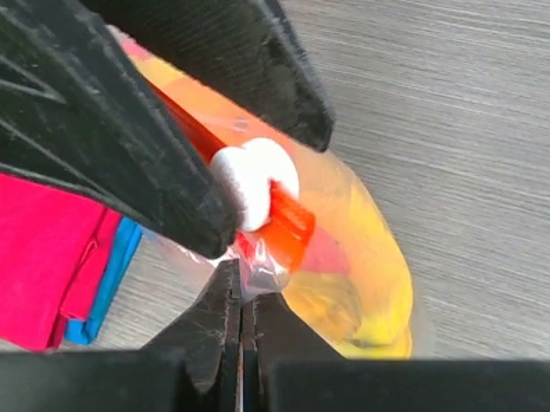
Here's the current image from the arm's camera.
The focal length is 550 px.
Who's farther from the camera here, the surface at (415, 113) or the surface at (74, 75)?
A. the surface at (415, 113) B. the surface at (74, 75)
A
I'm wondering how far the surface at (34, 65) is from the surface at (74, 75).
0.8 centimetres
How far does the camera sit from the surface at (163, 268)?
A. 65.2 centimetres B. 196.7 centimetres C. 37.5 centimetres D. 113.2 centimetres
C
distance from camera to the surface at (34, 65)?
A. 8.1 centimetres B. 13.3 centimetres C. 35.9 centimetres D. 21.8 centimetres
A
I'd like the distance from the camera to the surface at (374, 204).
A. 163.1 centimetres B. 16.2 centimetres C. 75.5 centimetres D. 35.0 centimetres
D
Checking: how far is the surface at (90, 325) from my camera right now?
A. 73.3 centimetres B. 149.0 centimetres C. 36.1 centimetres D. 17.7 centimetres
C
What's the z-distance of the surface at (525, 92) from the camera?
A. 18.0 centimetres B. 8.9 centimetres C. 36.6 centimetres
C
dist the surface at (415, 113) to the surface at (163, 268)?
A. 20.4 centimetres B. 30.8 centimetres
A
